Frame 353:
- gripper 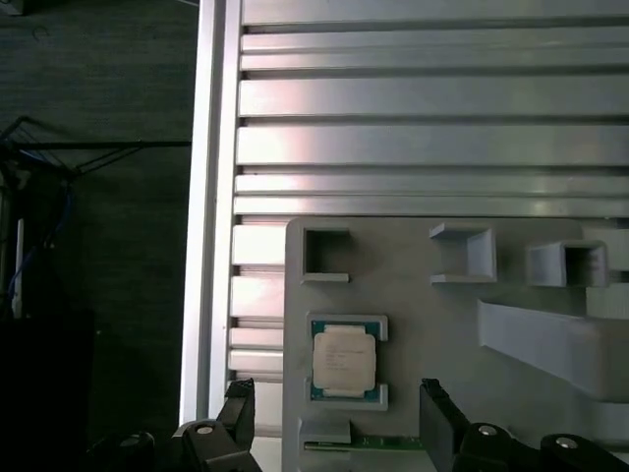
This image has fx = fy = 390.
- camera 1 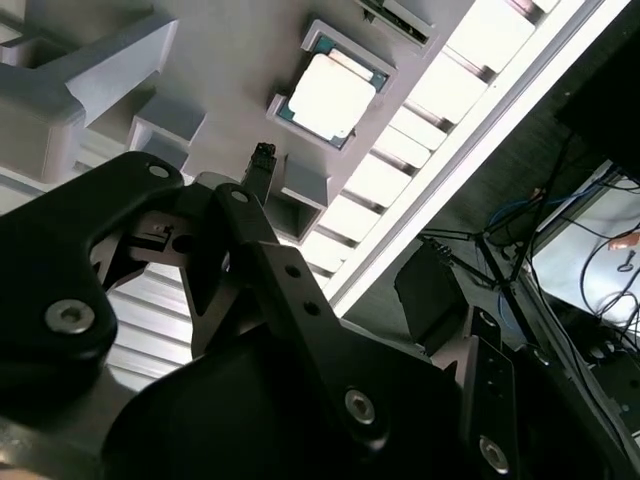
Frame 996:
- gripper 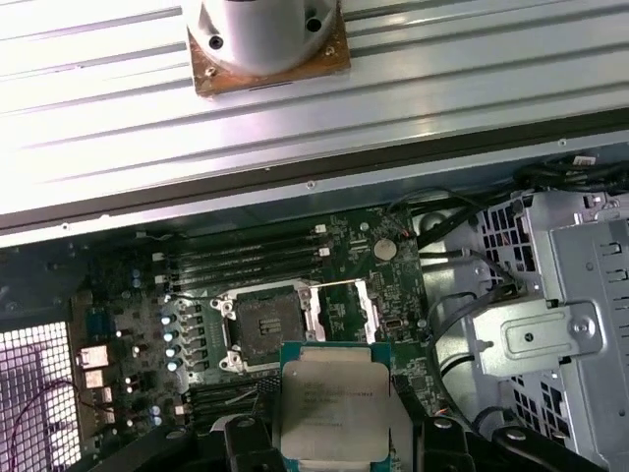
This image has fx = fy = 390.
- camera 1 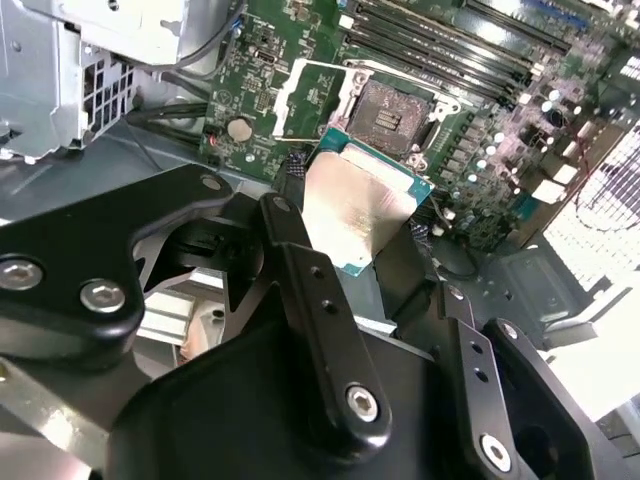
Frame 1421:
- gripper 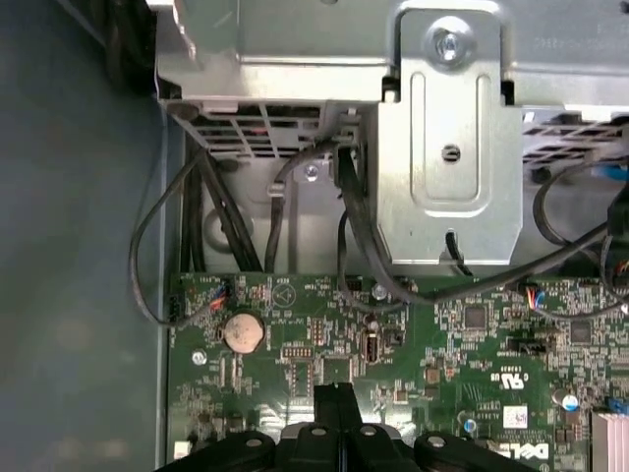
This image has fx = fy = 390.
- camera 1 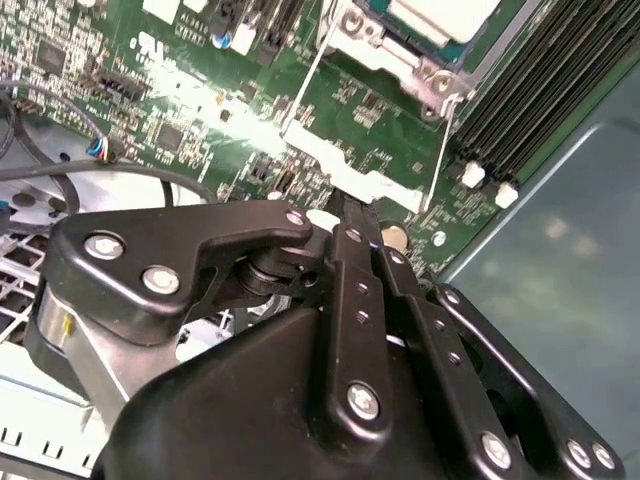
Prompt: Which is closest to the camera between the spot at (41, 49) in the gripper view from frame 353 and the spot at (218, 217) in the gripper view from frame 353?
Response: The spot at (218, 217) in the gripper view from frame 353.

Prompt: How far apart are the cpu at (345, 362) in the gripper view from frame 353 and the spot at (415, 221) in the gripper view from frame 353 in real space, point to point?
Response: 11.4 cm.

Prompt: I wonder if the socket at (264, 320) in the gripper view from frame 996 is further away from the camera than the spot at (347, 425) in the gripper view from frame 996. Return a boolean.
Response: True

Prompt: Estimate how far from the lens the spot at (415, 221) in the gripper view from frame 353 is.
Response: 29.1 cm.

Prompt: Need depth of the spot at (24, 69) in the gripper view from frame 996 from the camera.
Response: 40.6 cm.

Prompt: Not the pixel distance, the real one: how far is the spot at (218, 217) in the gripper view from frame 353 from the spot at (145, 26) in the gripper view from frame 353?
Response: 128.4 cm.

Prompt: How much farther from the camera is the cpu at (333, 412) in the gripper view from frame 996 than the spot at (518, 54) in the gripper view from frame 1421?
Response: 2.4 cm.

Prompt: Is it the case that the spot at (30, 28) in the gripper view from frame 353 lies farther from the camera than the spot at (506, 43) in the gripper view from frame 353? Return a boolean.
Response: True

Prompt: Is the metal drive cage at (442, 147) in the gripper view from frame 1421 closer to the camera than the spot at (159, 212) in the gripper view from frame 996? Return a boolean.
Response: True

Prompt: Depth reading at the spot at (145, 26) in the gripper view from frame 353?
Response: 128.0 cm.

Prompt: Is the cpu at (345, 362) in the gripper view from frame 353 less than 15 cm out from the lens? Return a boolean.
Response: False

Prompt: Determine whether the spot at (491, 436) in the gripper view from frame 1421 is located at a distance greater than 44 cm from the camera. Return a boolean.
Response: False

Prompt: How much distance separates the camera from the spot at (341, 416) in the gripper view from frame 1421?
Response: 12.6 cm.

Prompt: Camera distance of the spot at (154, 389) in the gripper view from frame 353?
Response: 113.2 cm.

